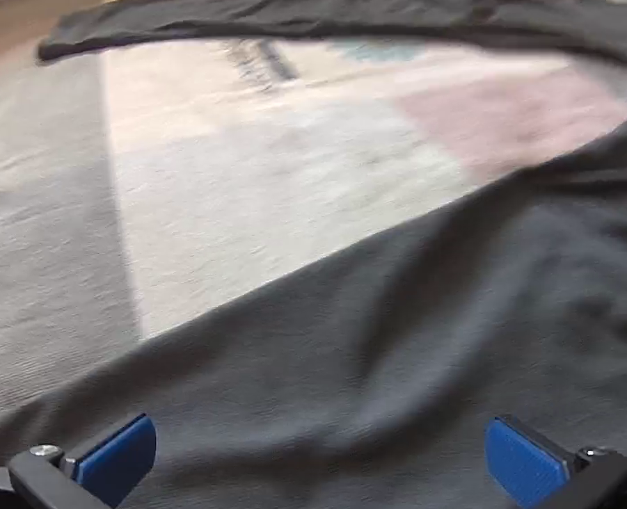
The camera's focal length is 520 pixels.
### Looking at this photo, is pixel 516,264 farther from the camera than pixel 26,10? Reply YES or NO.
NO.

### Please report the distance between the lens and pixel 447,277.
~20.8 centimetres.

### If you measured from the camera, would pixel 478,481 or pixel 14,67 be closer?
Pixel 478,481.

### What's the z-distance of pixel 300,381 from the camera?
~17.8 centimetres.

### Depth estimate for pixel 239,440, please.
~16.3 centimetres.

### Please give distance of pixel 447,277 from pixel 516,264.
~3.3 centimetres.

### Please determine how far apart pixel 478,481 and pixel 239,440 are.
~8.0 centimetres.

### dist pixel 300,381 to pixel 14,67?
~42.4 centimetres.

